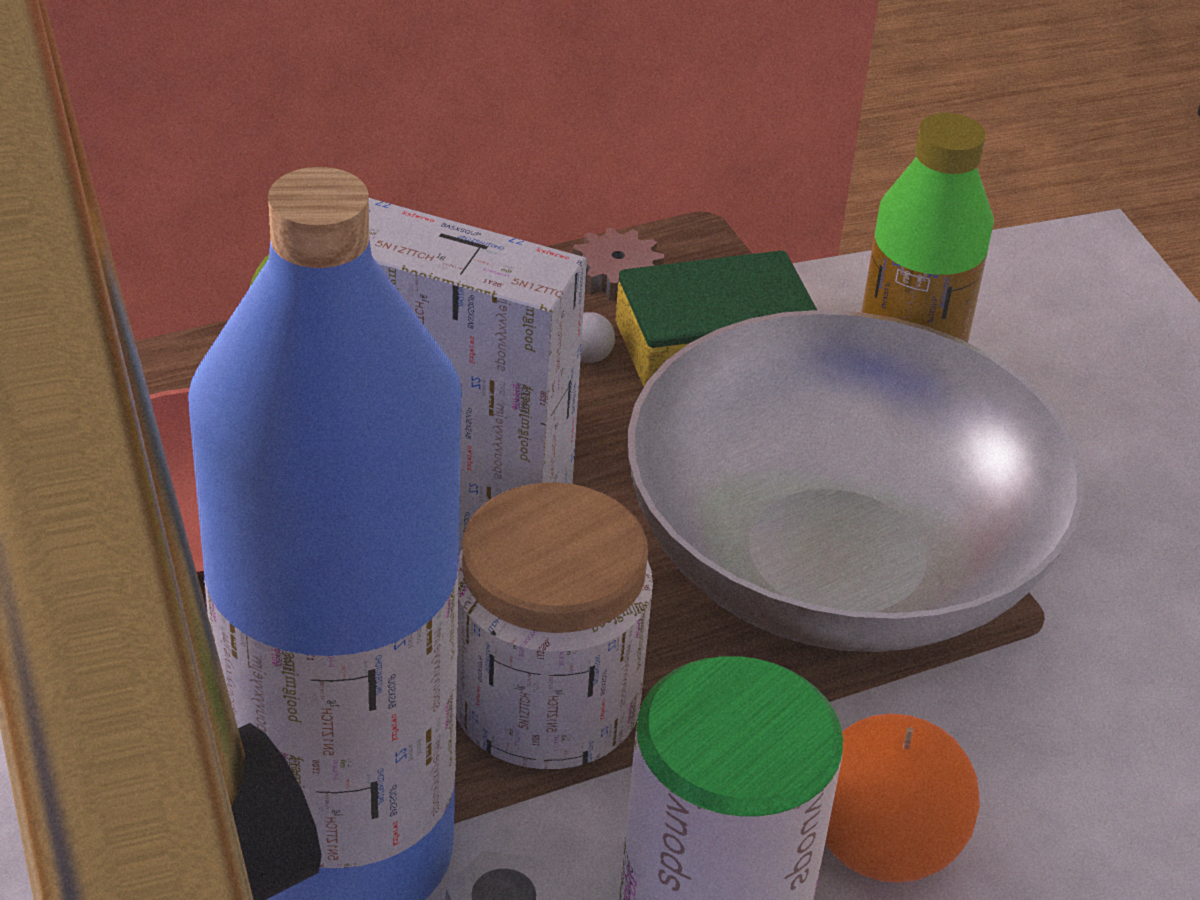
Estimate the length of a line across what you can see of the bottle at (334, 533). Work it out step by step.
Actual size ≈ 8.5 cm
Endpoints: (201, 533), (458, 533)
Apparent size = 458 - 201 = 257 px
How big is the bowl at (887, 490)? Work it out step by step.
Actual size ≈ 19.6 cm
Endpoints: (630, 422), (1068, 539)
Apparent size = √((1068 - 630)² + (539 - 422)²) = 453 px
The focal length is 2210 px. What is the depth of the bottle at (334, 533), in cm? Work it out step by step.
Depth = focal length × actual size / apparent size = 2210 × 8.5 / 257 = 73.1 cm
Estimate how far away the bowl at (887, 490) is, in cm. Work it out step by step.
Depth = focal length × actual size / apparent size = 2210 × 19.6 / 453 = 95.6 cm
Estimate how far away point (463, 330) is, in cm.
86.1
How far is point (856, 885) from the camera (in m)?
0.871
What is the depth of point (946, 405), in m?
1.035
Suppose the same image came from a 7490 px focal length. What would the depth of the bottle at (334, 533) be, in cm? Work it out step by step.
Depth = focal length × actual size / apparent size = 7490 × 8.5 / 257 = 247.7 cm
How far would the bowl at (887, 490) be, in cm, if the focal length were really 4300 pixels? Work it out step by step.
Depth = focal length × actual size / apparent size = 4300 × 19.6 / 453 = 186.0 cm
